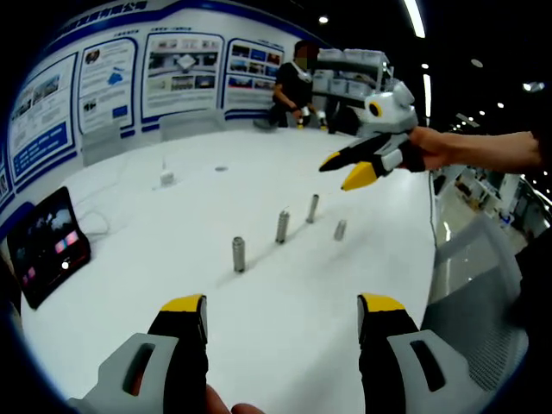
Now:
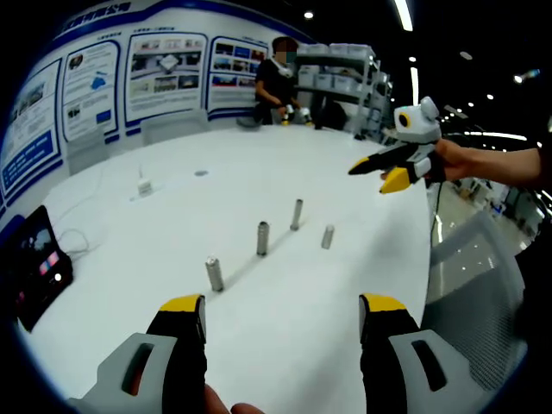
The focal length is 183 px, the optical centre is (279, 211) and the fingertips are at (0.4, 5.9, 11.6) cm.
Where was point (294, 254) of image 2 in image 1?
[309, 244]
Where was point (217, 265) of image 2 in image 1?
[243, 245]
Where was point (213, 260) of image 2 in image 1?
[239, 240]
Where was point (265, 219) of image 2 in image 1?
[285, 209]
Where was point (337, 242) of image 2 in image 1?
[348, 236]
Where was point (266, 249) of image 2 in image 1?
[284, 237]
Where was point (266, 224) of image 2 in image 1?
[286, 214]
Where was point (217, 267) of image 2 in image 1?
[242, 248]
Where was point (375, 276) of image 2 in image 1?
[383, 269]
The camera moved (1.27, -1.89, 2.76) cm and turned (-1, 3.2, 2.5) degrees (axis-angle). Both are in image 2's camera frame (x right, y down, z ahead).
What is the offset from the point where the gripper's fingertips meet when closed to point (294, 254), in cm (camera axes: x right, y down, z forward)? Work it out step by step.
Same point in image 1: (309, 244)
Lens distortion: small
With the camera's turn undone = (309, 244) rotated by (1, -3.2, -2.5) degrees = (300, 239)
Shift in y = 239 - 254 = -15 px
Pixels from centre = 239 - 211 = 28 px
Depth = (focal length · move down - pixels from centre · move ahead) / shift = (183 · (-1.89) - 28 · 2.76) / (-15) = (-345.87 - 77.28) / (-15) = -423.15 / (-15) = 28.2 cm
Right of the camera = (x - centre x) · depth / focal length = (294 - 279) · 28.2 / 183 = 2.3 cm
Down from the camera = (y - centre y) · depth / focal length = (254 - 211) · 28.2 / 183 = 6.6 cm
Offset = (right, down, depth) - fingertips = (2.3, 6.6, 28.2) - (0.4, 5.9, 11.6) = (1.9, 0.7, 16.6) cm
Would the fingertips close on that exact spot? no
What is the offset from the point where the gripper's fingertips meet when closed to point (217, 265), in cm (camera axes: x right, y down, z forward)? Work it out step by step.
Same point in image 1: (243, 245)
Lens distortion: too large to triangulate
Depth ≈ 18.2 cm
Right of the camera ≈ -6.6 cm
Down from the camera ≈ 5.7 cm
Offset = (right, down, depth) - fingertips = (-6.6, 5.7, 18.2) - (0.4, 5.9, 11.6) = (-7.0, -0.2, 6.6) cm
Would the fingertips close on that exact spot? no
